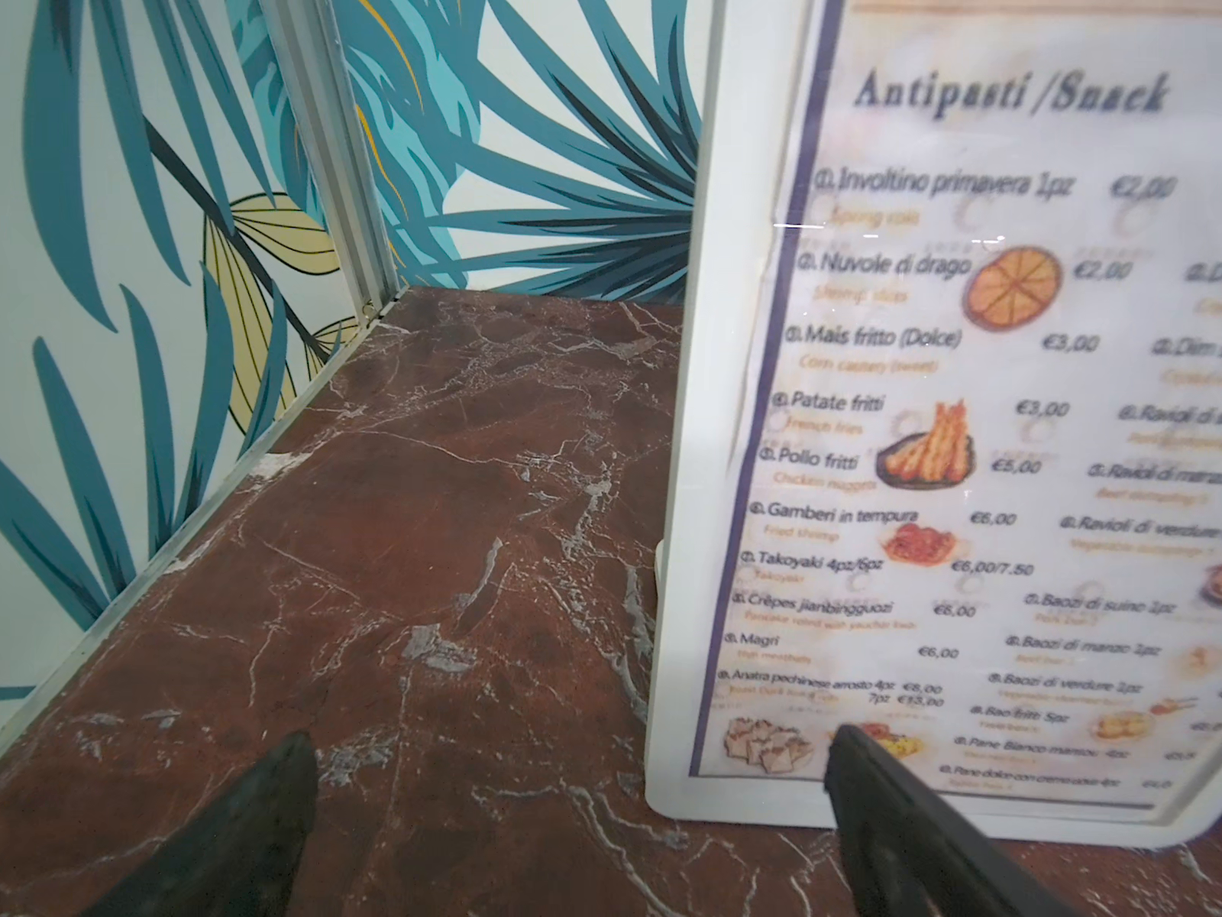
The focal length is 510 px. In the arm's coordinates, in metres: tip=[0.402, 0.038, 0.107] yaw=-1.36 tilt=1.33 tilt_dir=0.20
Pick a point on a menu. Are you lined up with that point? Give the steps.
Menu: pixel (1012, 581)
Going straight down, the gripper lands at: (565, 884)
Error right in the image ≈ 0.104 m
Error up in the image ≈ 0.034 m
Image right, in the arm's axes = (cos(yaw), sin(yaw)) = (cos(-1.36), sin(-1.36)) = (0.209, -0.978)
Image up, in the arm's axes = (-sin(yaw), cos(yaw)) = (0.978, 0.209)
Move = error right × image right + error up × image up = 0.104 × (0.209, -0.978) + 0.034 × (0.978, 0.209) = (0.055, -0.095) m
Target = tip + move = (0.402, 0.038) + (0.055, -0.095) = (0.457, -0.057) m
Distance to move = √(0.055² + (-0.095)²) = 0.110 m
Lined up (within 0.02 m)? 0.110 ≥ 0.02, so no
